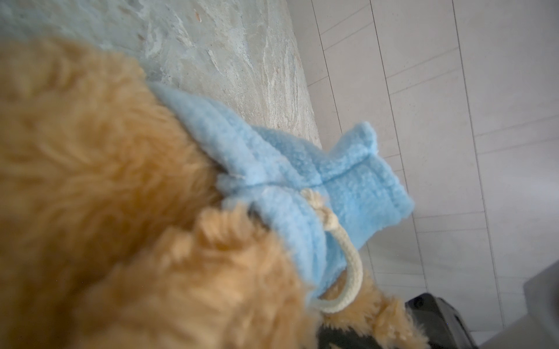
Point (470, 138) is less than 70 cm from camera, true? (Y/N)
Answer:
Y
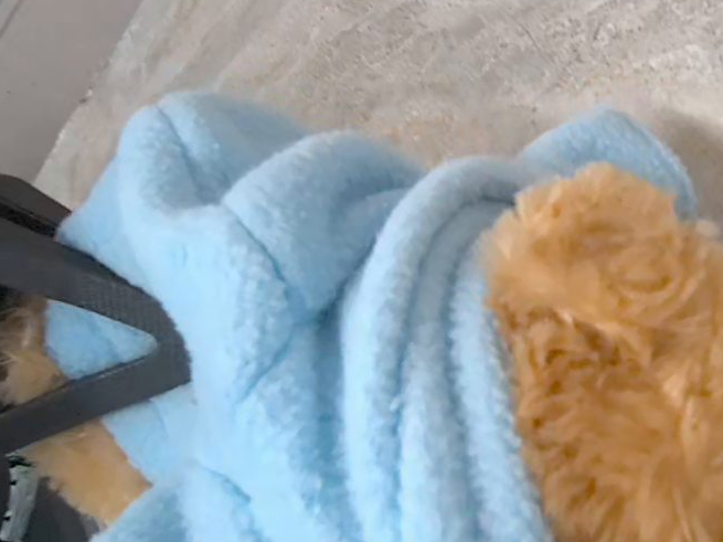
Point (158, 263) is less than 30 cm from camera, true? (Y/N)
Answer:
Y
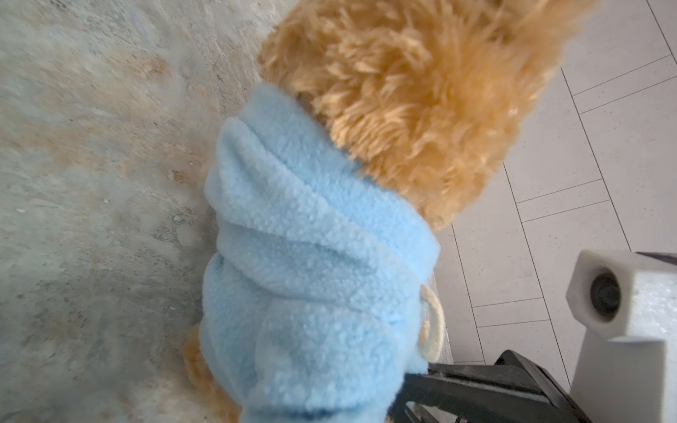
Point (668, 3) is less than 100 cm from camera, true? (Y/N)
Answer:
Y
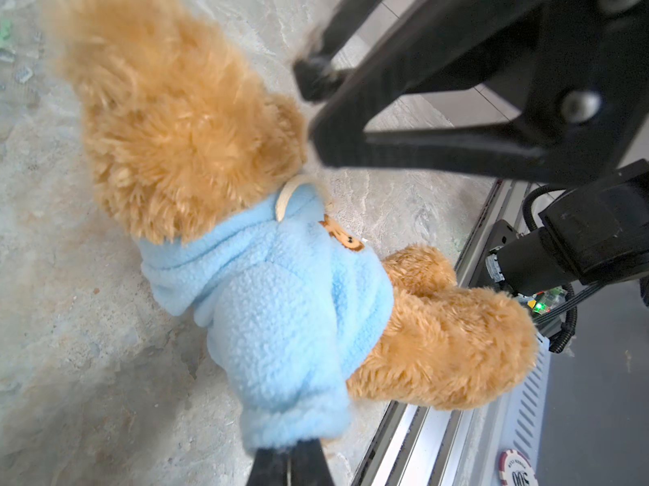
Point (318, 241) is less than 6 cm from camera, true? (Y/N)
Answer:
N
